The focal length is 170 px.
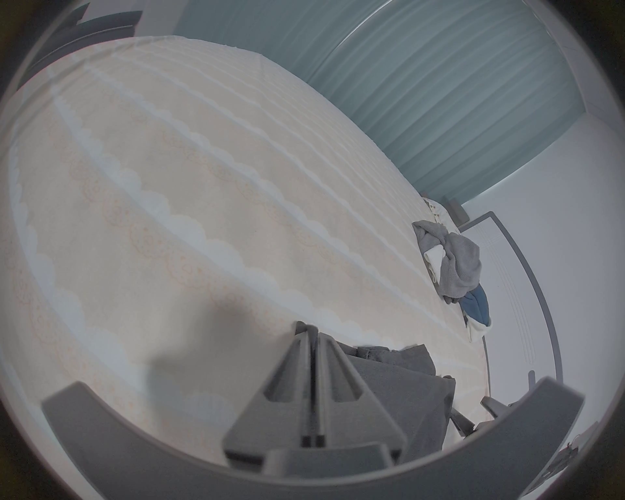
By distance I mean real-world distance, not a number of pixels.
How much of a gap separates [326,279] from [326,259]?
0.019 meters

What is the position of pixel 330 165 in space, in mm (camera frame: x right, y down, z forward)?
(31, -137, 254)

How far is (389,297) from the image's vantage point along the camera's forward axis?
0.619 ft

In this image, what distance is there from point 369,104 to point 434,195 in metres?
1.006

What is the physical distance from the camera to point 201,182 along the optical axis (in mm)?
105

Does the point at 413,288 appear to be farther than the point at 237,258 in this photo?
Yes

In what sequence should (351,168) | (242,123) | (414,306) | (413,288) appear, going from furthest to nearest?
(351,168), (413,288), (414,306), (242,123)

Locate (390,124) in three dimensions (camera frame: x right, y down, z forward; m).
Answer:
(0.592, -0.949, 1.014)

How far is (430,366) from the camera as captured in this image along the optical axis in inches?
5.81

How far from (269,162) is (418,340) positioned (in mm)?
288

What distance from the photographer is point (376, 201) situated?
310 mm

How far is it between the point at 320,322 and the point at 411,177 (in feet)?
5.302

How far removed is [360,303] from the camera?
151mm

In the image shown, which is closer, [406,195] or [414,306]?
[414,306]

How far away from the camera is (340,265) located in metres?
0.158

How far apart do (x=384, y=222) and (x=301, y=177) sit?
18.0cm

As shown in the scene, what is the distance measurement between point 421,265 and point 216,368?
38.9cm

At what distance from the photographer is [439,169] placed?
3.737 ft

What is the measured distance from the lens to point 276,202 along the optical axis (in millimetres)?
143

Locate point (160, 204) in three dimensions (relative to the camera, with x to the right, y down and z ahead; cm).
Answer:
(-9.4, -2.8, 8.1)

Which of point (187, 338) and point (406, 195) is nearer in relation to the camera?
point (187, 338)

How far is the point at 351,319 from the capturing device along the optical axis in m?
0.136

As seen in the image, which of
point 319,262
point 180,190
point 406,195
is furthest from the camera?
point 406,195
